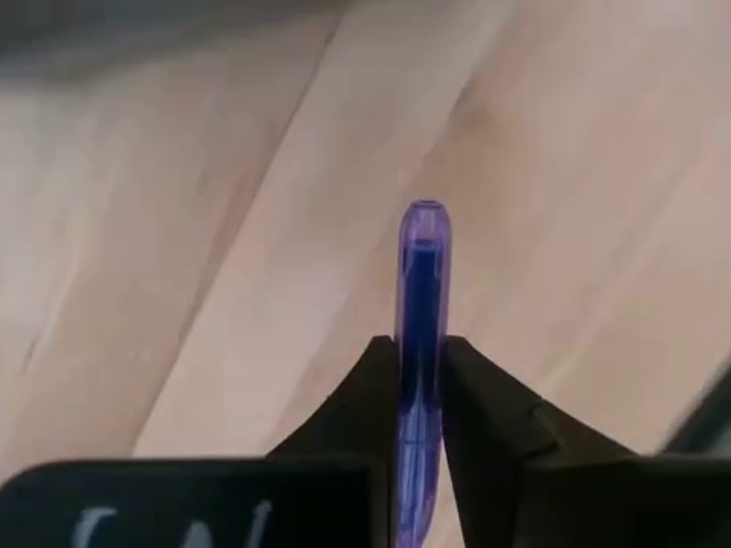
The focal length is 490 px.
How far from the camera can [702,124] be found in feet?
0.57

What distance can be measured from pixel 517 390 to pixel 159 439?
176mm

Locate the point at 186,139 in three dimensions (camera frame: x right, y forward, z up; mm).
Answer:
(-62, 172, 47)

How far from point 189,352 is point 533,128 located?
0.15 meters

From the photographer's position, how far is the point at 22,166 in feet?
0.57

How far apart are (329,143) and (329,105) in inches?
0.50

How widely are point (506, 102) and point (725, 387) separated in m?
0.15

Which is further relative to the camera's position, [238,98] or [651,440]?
[651,440]

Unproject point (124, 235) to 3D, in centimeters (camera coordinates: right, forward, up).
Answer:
(-8.8, 18.1, 1.4)

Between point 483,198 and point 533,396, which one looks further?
point 483,198

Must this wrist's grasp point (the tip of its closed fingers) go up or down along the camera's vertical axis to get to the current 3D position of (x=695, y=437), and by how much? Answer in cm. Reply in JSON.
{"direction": "down", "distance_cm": 5.2}

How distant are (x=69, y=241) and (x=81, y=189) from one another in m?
0.02

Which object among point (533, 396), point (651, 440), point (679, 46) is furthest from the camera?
point (651, 440)

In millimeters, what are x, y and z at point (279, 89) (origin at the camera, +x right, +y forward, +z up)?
(-29, 168, 63)

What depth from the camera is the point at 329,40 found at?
0.16 metres

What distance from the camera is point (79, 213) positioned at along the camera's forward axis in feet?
0.59

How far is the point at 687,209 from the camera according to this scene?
182 mm

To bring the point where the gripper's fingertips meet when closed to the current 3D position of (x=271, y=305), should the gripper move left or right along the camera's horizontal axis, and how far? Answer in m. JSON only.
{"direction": "left", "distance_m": 0.048}

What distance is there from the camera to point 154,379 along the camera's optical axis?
0.20 meters

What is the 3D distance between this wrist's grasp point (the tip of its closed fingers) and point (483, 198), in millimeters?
90

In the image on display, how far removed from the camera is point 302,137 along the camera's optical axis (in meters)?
0.17

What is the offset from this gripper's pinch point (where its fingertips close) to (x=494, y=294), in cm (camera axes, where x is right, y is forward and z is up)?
(3.7, 8.1, 1.2)

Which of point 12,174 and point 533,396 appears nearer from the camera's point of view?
point 533,396

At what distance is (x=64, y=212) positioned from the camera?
0.18 metres

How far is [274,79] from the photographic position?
0.17 m

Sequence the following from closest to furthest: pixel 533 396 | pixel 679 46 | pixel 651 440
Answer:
pixel 533 396, pixel 679 46, pixel 651 440

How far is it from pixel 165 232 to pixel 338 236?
0.06 metres
